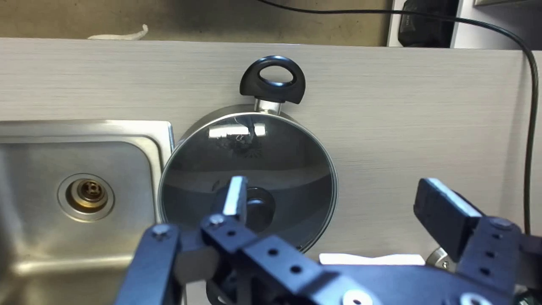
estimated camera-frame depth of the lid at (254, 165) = 17.4 inches
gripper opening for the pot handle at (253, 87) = 3.1 inches
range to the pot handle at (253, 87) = 15.5 inches
